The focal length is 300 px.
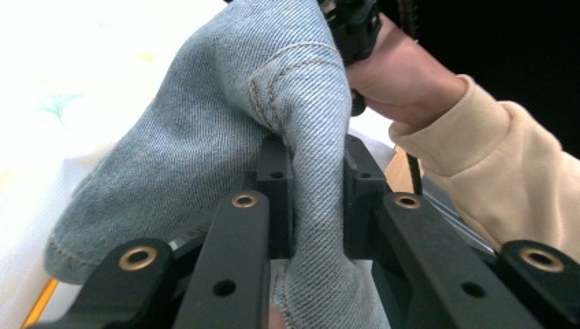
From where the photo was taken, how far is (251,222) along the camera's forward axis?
65mm

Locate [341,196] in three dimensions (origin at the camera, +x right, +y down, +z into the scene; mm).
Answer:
(15, 9, 86)

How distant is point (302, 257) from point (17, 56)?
0.389m

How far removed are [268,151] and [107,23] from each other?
0.420 m

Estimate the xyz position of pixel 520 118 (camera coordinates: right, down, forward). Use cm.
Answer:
(16.9, -3.4, 21.6)

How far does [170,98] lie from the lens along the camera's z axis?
0.109 meters

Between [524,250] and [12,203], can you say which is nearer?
[524,250]

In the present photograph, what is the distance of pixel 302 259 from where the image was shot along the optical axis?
8.3cm

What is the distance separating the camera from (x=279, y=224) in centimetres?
8.0

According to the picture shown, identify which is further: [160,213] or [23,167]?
[23,167]

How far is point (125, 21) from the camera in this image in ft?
1.330

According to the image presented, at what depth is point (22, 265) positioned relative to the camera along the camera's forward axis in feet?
0.659

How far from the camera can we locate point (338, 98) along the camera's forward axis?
0.091 metres

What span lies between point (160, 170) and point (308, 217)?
0.179ft

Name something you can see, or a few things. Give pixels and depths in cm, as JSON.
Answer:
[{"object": "denim", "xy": [226, 103], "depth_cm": 10.6}]

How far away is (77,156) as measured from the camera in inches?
10.25

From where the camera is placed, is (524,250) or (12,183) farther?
(12,183)

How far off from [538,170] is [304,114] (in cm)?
22.4
